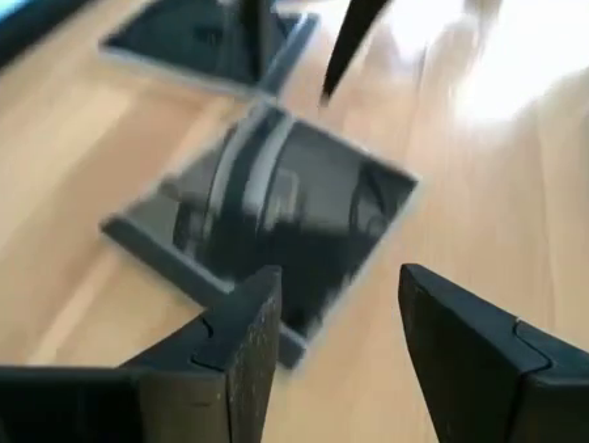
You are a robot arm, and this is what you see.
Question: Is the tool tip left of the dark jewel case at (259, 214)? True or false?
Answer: False.

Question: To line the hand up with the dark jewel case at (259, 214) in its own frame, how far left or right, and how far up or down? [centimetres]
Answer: Left by 3 cm, down by 3 cm.

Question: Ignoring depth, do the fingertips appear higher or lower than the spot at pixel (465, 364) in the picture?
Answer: Higher.

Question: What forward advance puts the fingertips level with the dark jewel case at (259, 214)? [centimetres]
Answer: 13 cm.

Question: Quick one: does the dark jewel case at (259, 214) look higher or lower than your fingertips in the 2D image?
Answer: Higher.

